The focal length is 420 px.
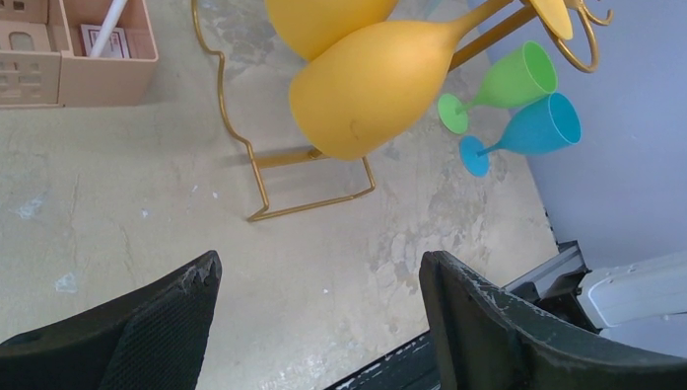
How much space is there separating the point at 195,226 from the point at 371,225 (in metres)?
0.23

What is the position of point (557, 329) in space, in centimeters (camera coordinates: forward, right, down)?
(8.2, 4.2, 2.6)

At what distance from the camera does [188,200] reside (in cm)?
42.9

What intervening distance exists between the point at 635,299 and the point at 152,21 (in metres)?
0.62

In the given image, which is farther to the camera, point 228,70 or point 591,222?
point 591,222

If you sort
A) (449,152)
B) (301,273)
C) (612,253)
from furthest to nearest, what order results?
(612,253) > (449,152) > (301,273)

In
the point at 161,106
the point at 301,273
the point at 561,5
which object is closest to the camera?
the point at 561,5

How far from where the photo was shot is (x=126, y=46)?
1.326 ft

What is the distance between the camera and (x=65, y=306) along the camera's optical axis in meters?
0.35

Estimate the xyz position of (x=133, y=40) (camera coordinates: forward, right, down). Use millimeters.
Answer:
(390, -194, -142)

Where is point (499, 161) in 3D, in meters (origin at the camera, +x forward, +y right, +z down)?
(0.768, 0.286, -0.061)

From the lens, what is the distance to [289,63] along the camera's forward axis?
0.55 m

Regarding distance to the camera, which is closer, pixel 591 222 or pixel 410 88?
pixel 410 88

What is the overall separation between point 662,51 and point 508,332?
0.80 metres

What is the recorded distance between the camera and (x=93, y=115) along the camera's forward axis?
1.309 feet

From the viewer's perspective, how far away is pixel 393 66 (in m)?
0.25

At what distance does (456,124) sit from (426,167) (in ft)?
0.40

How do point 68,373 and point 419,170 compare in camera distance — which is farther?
point 419,170

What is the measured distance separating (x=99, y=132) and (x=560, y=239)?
819 mm

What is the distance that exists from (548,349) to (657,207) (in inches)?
31.91

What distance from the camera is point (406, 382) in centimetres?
51.7

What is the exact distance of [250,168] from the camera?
47.8 cm

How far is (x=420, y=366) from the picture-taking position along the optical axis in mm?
535
